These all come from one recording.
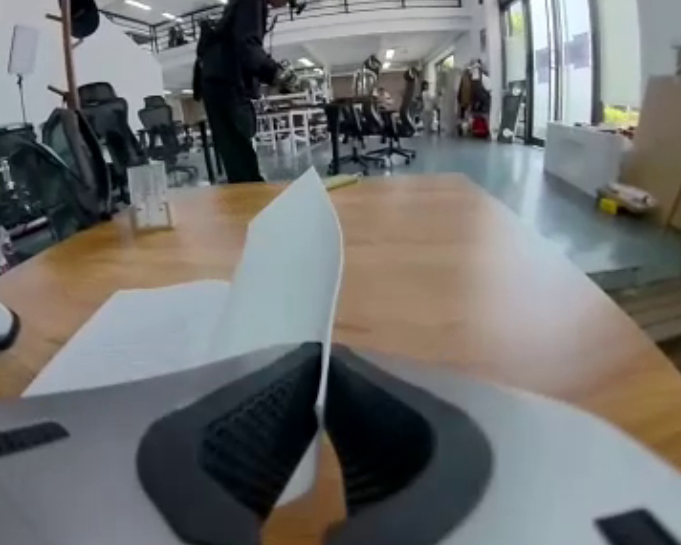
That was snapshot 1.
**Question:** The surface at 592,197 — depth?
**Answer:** 1.82 m

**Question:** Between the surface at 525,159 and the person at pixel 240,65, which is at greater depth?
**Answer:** the surface at 525,159

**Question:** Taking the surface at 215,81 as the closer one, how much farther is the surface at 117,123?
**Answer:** 0.62 m

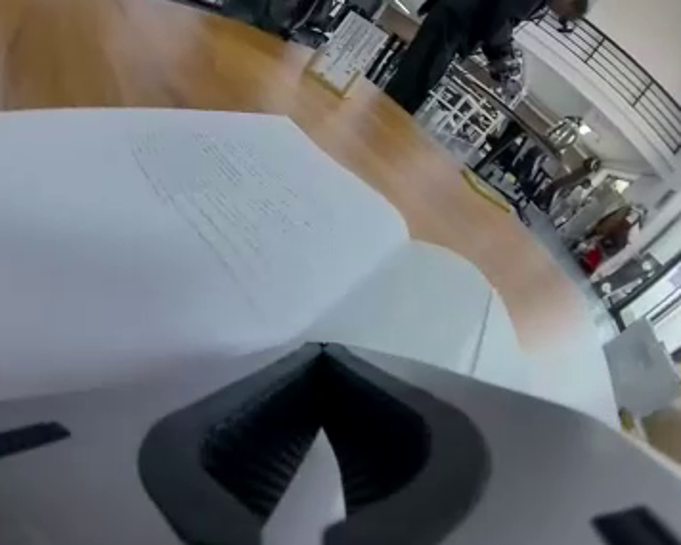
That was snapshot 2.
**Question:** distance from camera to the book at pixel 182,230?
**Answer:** 0.14 m

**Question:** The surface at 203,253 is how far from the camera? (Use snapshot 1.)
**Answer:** 0.45 m

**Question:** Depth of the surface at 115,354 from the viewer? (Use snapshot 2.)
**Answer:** 0.09 m

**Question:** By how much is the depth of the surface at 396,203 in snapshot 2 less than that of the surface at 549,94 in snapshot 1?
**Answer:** 2.52 m

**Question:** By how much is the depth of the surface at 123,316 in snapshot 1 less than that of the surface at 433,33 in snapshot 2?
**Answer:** 0.74 m

